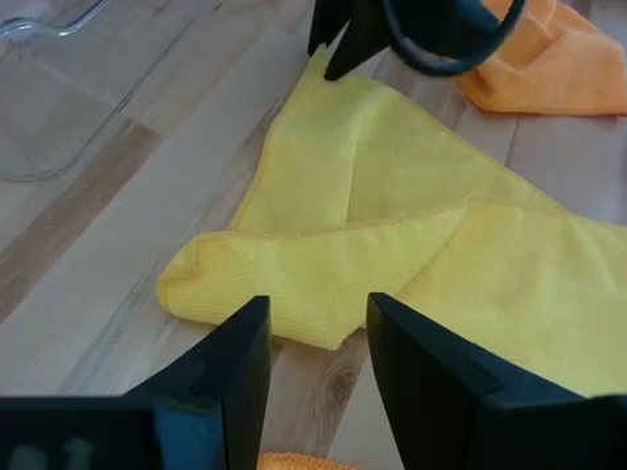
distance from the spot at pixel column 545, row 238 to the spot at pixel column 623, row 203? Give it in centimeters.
10.3cm
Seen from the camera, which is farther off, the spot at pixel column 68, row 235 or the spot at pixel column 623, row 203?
the spot at pixel column 623, row 203
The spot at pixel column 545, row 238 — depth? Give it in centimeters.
29.8cm
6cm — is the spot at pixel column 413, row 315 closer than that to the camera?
no
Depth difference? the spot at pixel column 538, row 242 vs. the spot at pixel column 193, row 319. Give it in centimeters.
8.2cm
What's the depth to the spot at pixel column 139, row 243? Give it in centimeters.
23.6cm
